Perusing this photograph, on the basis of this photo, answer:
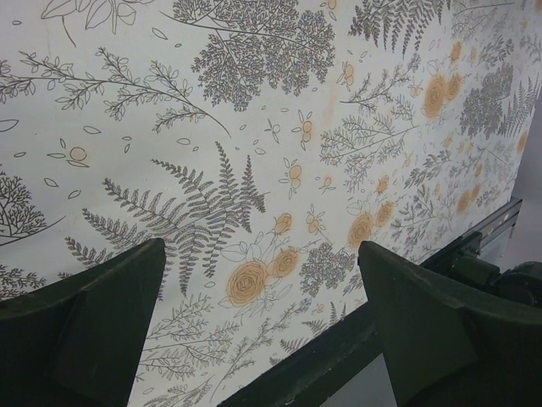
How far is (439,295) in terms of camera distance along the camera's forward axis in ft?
0.27

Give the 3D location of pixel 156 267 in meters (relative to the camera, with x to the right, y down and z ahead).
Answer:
(-0.045, 0.025, 0.138)

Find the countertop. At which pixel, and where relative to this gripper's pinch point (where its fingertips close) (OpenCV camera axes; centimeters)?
(254, 128), offset (-0.6, -7.2, 8.3)

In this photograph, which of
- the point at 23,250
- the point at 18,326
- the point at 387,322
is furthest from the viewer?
the point at 23,250

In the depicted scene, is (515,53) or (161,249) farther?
(515,53)

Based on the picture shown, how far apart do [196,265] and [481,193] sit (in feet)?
1.71

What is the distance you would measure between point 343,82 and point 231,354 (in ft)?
0.82

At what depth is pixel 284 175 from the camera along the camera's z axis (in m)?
0.26

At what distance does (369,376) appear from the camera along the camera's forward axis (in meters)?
0.49

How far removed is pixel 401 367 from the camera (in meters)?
0.10

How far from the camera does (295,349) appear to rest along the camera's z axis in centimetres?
34.8

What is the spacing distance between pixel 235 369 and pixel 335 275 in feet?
0.45

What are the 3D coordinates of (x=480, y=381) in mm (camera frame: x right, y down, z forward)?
(44, 36, 67)

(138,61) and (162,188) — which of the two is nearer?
(138,61)

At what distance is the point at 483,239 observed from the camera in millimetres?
626

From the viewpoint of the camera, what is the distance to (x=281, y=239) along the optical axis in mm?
283

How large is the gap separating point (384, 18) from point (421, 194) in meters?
0.22

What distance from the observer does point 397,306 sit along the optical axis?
0.350ft
